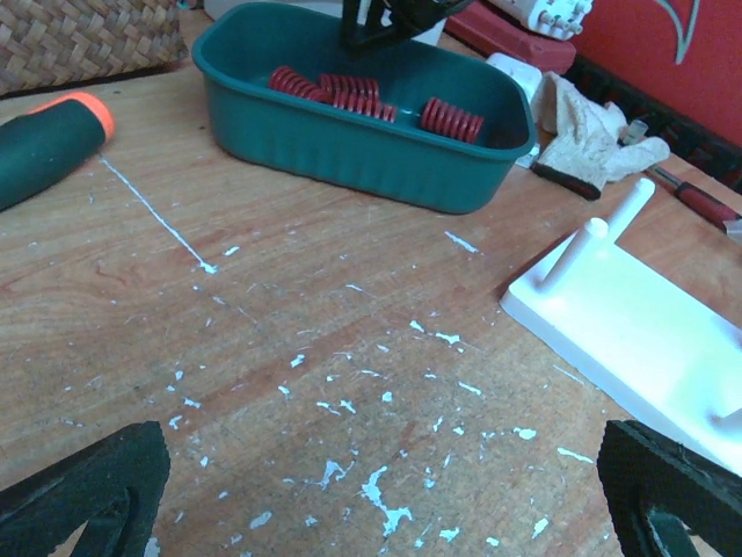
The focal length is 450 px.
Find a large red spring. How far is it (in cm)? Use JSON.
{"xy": [442, 118], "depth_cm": 40.2}
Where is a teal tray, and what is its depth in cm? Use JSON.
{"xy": [398, 161], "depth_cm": 30.6}
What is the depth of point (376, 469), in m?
0.204
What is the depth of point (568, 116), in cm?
43.1
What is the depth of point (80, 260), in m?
0.242
